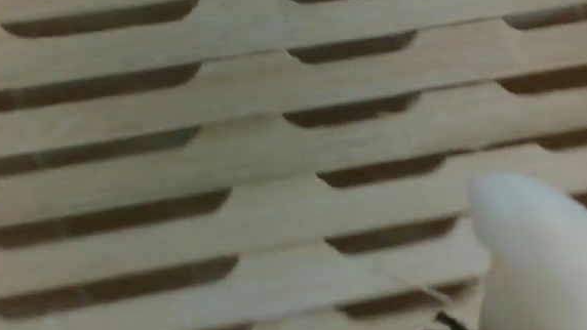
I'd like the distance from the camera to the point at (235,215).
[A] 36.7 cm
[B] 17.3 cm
[B] 17.3 cm
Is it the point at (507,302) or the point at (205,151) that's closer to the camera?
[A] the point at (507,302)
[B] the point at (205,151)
[A] the point at (507,302)
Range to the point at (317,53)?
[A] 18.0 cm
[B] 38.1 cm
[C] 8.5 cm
[A] 18.0 cm
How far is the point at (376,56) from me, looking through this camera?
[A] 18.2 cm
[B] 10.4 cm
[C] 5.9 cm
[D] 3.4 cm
[A] 18.2 cm
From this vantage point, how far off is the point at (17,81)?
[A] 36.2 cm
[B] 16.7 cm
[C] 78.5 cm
[B] 16.7 cm
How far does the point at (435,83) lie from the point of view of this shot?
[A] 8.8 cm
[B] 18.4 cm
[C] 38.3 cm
[B] 18.4 cm
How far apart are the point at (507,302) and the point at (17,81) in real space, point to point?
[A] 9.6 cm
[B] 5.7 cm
[A] 9.6 cm
